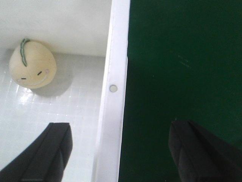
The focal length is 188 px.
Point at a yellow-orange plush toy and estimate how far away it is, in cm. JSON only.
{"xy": [33, 68], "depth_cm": 30.0}
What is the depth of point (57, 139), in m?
0.091
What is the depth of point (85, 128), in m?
0.333
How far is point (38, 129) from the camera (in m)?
0.337
